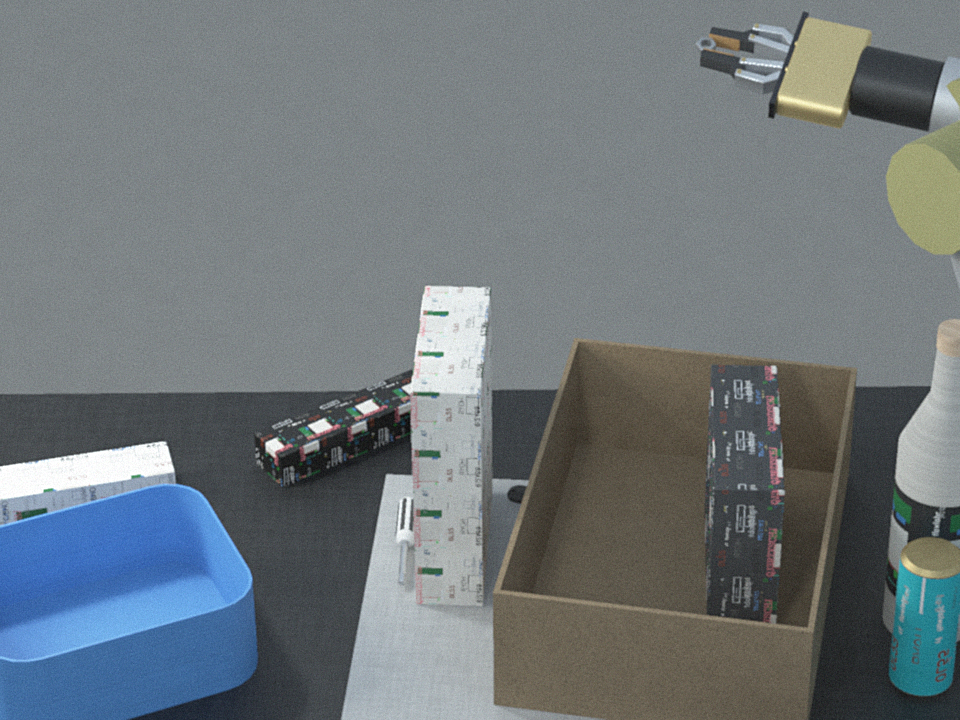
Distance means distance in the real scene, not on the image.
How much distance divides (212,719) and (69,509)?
0.772 ft

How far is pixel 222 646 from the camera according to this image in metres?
2.33

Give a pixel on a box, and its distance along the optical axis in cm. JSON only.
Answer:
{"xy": [452, 445], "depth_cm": 234.7}

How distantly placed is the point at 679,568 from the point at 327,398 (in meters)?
0.42

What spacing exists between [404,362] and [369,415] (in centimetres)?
176.5

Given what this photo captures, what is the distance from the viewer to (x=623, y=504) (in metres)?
2.56

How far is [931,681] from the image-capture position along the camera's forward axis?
2.33 meters

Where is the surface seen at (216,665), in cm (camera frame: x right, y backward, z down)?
(-22.0, -233.5, 25.5)

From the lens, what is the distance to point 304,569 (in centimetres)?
248.9

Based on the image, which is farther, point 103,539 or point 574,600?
point 103,539

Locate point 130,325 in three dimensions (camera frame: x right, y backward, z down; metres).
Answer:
(-0.560, -4.480, -0.055)

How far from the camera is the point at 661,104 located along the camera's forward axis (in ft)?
16.63

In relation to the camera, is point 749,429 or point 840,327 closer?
point 749,429

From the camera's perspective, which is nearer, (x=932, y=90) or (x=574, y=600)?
(x=574, y=600)

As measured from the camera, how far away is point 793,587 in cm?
245.7

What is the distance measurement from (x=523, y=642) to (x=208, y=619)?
26.1 cm

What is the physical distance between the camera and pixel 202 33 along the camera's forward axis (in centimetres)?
531.2

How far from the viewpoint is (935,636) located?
229.9 centimetres
